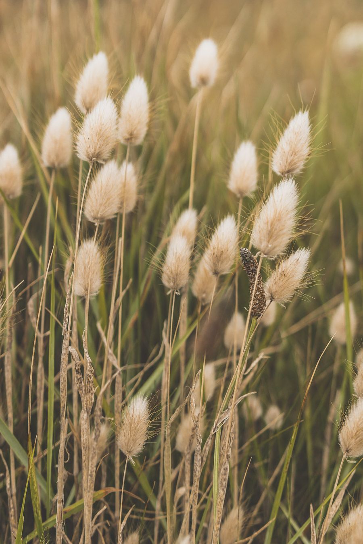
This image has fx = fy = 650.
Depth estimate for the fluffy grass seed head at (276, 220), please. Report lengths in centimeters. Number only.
25.9
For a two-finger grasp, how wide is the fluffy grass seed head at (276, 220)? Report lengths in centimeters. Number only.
1.6
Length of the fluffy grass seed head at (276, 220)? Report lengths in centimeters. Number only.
3.3
